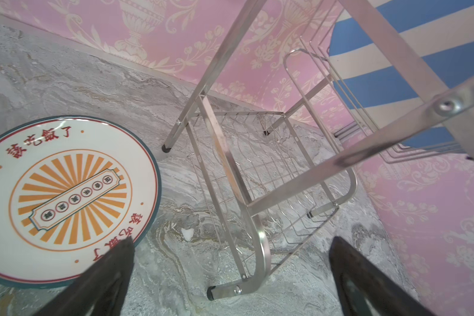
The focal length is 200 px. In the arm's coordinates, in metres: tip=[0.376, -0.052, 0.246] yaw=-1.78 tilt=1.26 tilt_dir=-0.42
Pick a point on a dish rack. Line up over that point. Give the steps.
Dish rack: at (274, 194)
Going straight down, the gripper lands at: (123, 293)
Gap right in the image ≈ 0.076 m
Gap up in the image ≈ 0.061 m
Image right, in the arm's axes = (cos(yaw), sin(yaw)) = (cos(-1.78), sin(-1.78)) = (-0.208, -0.978)
Image up, in the arm's axes = (-sin(yaw), cos(yaw)) = (0.978, -0.208)
Move = gap right × image right + gap up × image up = 0.076 × (-0.208, -0.978) + 0.061 × (0.978, -0.208) = (0.044, -0.087) m
New position = tip + move = (0.376, -0.052) + (0.044, -0.087) = (0.420, -0.139) m
Length of the move = √(0.044² + (-0.087)²) = 0.097 m
Already lined up (within 0.02 m)? 0.097 ≥ 0.02, so no
